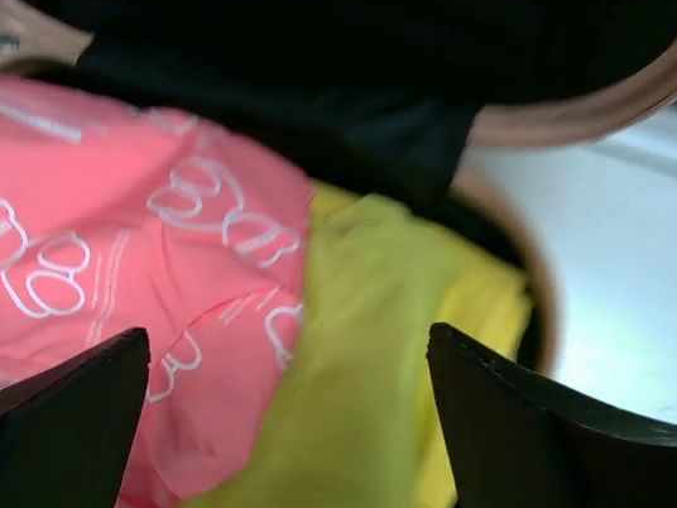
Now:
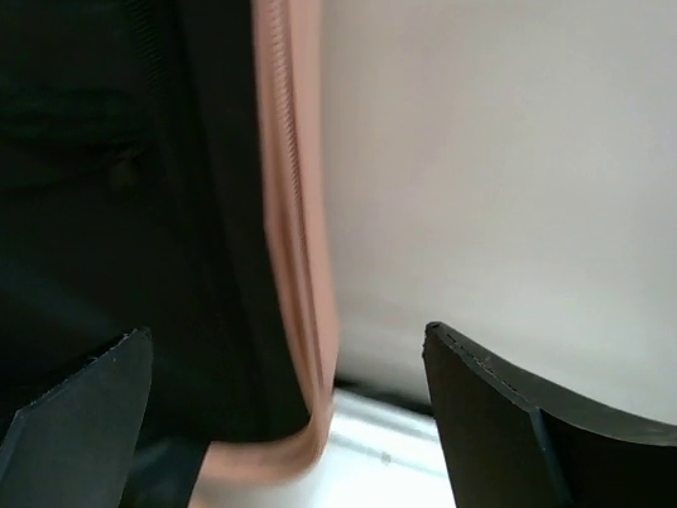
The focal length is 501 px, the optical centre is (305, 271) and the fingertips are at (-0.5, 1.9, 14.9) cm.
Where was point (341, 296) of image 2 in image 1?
out of view
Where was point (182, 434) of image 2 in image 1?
[447, 96]
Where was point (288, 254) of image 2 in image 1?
out of view
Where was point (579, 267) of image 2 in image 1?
out of view
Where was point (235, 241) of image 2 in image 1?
out of view
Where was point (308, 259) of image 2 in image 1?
out of view
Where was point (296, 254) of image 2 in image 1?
out of view
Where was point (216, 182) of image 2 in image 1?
out of view
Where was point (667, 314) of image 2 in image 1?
out of view
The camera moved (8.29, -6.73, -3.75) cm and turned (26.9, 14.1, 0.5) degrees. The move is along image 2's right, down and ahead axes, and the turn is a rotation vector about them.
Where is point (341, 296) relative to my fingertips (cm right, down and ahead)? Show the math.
In image 1: out of view, so can't triangulate
Depth by eye ≈ 36.4 cm
Right of the camera = (x - centre x) × depth / focal length = (341 - 305) × 36.4 / 501 = 2.6 cm
Down from the camera = (y - centre y) × depth / focal length = (296 - 271) × 36.4 / 501 = 1.8 cm
Offset = (right, down, depth) - fingertips = (2.6, 1.8, 36.4) - (-0.5, 1.9, 14.9) = (3.1, -0.1, 21.5) cm
Between the fingers? no
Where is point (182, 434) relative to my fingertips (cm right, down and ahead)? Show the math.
In image 1: (447, 96)
Lens distortion: small
With the camera's turn undone = (447, 96) rotated by (-26.9, -14.1, -0.5) degrees = (314, 341)
Shift in x = 314 - 182 = 132 px
Pixels from centre = 314 - 305 = 9 px
Depth = (focal length × move right - pixels from centre × move ahead) / shift = (501 × 8.29 - 9 × (-3.75)) / 132 = (4153.29 - (-33.75)) / 132 = 4187.04 / 132 = 31.7 cm
Right of the camera = (x - centre x) × depth / focal length = (182 - 305) × 31.7 / 501 = -7.8 cm
Down from the camera = (y - centre y) × depth / focal length = (434 - 271) × 31.7 / 501 = 10.3 cm
Offset = (right, down, depth) - fingertips = (-7.8, 10.3, 31.7) - (-0.5, 1.9, 14.9) = (-7.3, 8.4, 16.8) cm
Between the fingers? no
